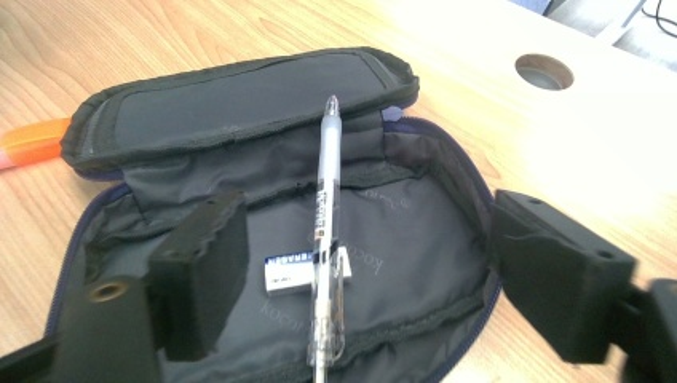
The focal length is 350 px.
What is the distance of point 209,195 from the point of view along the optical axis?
0.204 meters

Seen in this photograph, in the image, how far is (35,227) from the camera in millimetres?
200

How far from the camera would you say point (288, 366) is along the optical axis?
0.155m

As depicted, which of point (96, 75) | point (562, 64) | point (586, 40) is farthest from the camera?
point (586, 40)

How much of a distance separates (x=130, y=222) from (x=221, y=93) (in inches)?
4.00

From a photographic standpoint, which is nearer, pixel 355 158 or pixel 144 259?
pixel 144 259

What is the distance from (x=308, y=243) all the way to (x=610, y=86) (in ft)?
0.962

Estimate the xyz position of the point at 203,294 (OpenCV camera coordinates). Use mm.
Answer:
(-27, 20, 68)

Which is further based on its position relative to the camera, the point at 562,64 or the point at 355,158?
the point at 562,64

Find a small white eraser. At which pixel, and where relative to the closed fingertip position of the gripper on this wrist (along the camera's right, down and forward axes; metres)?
(291, 270), offset (-0.032, 0.033, 0.062)

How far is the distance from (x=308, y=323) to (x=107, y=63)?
0.879 ft

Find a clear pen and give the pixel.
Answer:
(324, 198)

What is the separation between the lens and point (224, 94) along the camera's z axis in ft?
0.771

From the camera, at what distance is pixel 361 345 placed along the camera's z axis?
0.516 ft

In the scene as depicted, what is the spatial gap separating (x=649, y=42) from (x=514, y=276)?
2.028m

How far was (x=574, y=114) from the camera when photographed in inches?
10.73

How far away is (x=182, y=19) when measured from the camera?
0.319 meters

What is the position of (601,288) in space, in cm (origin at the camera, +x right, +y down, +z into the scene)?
(4.9, 1.8, 6.5)

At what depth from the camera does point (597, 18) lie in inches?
63.04
